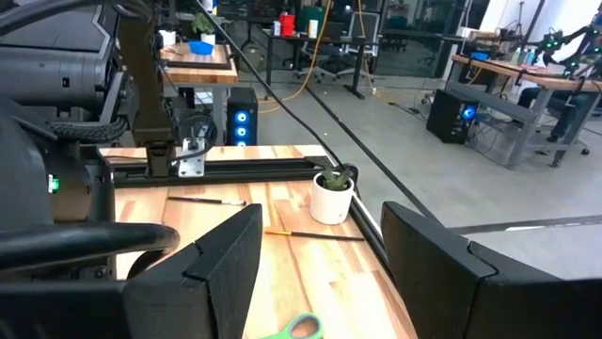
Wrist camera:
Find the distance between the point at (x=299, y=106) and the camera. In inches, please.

151.4

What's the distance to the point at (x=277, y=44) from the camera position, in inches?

189.9

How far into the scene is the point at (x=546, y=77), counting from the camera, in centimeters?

259.2

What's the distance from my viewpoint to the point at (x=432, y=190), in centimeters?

241.2

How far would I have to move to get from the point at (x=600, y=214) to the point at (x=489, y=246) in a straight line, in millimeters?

1229

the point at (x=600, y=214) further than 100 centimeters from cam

yes

